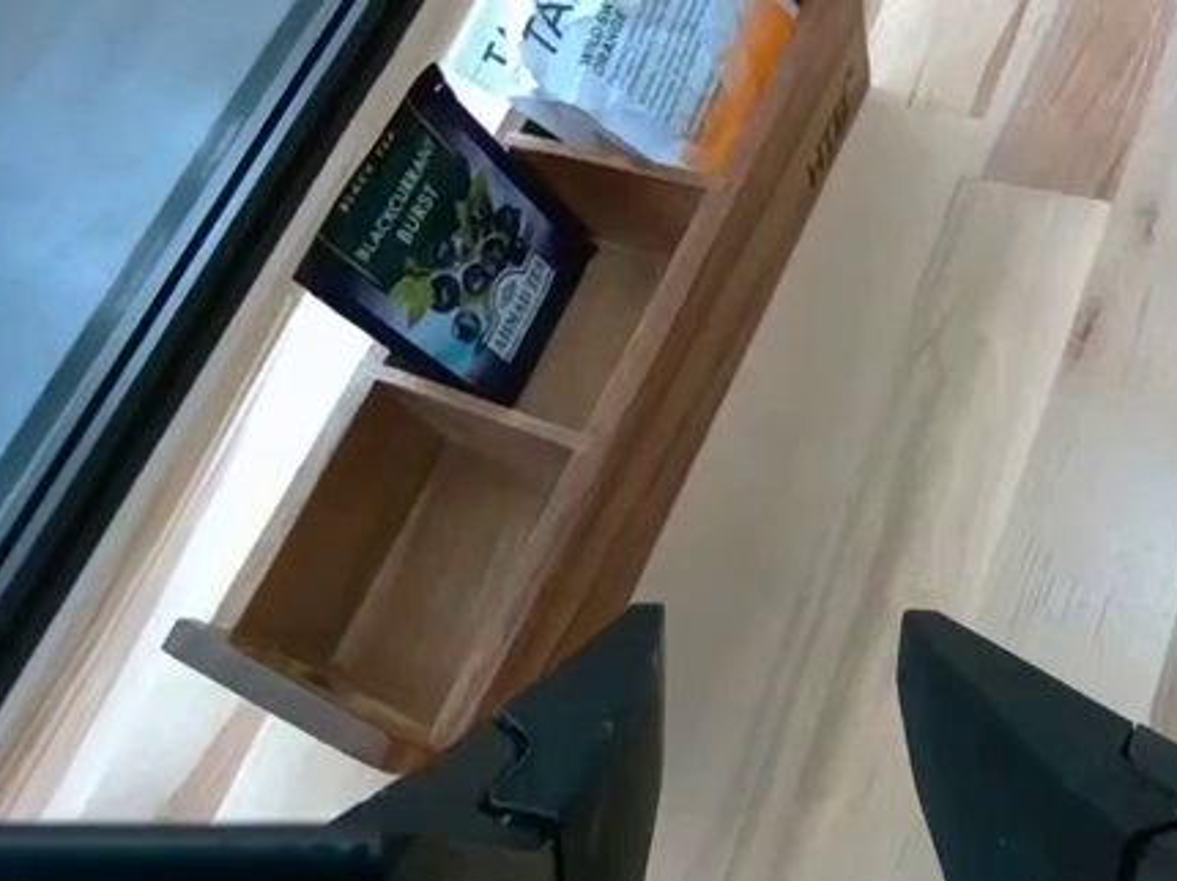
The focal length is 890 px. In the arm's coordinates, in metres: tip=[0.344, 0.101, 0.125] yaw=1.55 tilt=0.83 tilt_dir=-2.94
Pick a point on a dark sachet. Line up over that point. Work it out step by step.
Dark sachet: at (444, 244)
Going straight down, the gripper lands at: (879, 791)
Error right in the picture ≈ -0.097 m
Error up in the picture ≈ 0.132 m
Picture right, in the arm's axes = (cos(yaw), sin(yaw)) = (cos(1.55), sin(1.55)) = (0.021, 1.000)
Picture up, in the arm's axes = (-sin(yaw), cos(yaw)) = (-1.000, 0.021)
Move = error right · picture right + error up · picture up = -0.097 · (0.021, 1.000) + 0.132 · (-1.000, 0.021) = (-0.134, -0.094) m
New position = tip + move = (0.344, 0.101) + (-0.134, -0.094) = (0.210, 0.007) m
Length of the move = √((-0.134)² + (-0.094)²) = 0.164 m
Already lined up (within 0.02 m)? 0.164 ≥ 0.02, so no
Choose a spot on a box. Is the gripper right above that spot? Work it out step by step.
Box: at (740, 247)
Going straight down, the gripper lands at: (879, 791)
Error right in the picture ≈ -0.023 m
Error up in the picture ≈ 0.137 m
Picture right, in the arm's axes = (cos(yaw), sin(yaw)) = (cos(1.55), sin(1.55)) = (0.021, 1.000)
Picture up, in the arm's axes = (-sin(yaw), cos(yaw)) = (-1.000, 0.021)
Move = error right · picture right + error up · picture up = -0.023 · (0.021, 1.000) + 0.137 · (-1.000, 0.021) = (-0.137, -0.020) m
New position = tip + move = (0.344, 0.101) + (-0.137, -0.020) = (0.207, 0.081) m
Length of the move = √((-0.137)² + (-0.020)²) = 0.138 m
Lined up (within 0.02 m)? 0.138 ≥ 0.02, so no
